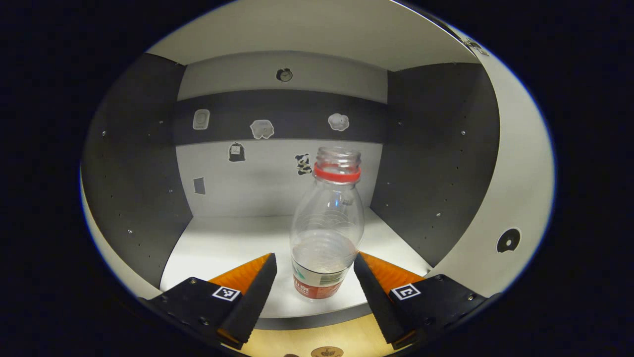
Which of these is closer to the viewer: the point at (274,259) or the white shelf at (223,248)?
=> point at (274,259)
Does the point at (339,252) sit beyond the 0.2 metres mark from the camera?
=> no
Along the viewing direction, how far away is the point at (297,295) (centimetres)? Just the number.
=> 16.9
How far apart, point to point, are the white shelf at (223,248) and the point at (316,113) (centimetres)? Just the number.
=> 36.1
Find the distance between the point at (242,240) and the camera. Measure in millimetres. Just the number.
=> 277
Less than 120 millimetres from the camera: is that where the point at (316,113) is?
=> no
